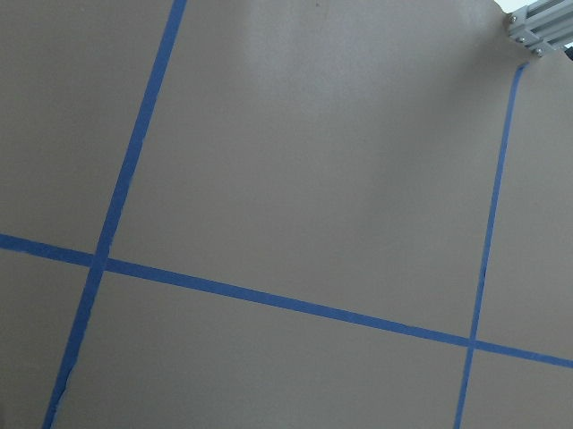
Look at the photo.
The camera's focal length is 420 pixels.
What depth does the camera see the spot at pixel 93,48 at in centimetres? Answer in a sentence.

That's 31.9 centimeters.

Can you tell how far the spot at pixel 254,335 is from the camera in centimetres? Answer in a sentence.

It's 36.5 centimeters away.

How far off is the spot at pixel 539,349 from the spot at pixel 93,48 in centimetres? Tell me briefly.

Roughly 58.4 centimeters in a straight line.

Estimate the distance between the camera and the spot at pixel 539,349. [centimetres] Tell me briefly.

Around 51.7 centimeters.

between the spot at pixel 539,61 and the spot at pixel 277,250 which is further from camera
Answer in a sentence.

That's the spot at pixel 539,61.

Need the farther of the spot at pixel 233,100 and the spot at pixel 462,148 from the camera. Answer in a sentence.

The spot at pixel 462,148 is deeper.

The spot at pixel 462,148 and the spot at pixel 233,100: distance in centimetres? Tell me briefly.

Looks like 27.1 centimeters.

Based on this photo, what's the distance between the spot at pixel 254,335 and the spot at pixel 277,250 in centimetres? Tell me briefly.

~7.7 centimeters

